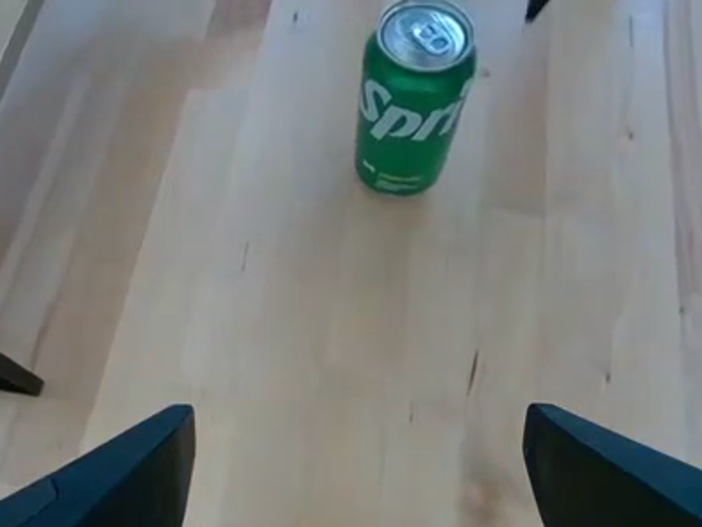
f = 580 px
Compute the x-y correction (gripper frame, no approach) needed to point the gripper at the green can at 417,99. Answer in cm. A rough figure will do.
Move 6 cm to the right and 7 cm up.
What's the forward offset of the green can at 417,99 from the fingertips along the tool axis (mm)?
Still 255 mm.
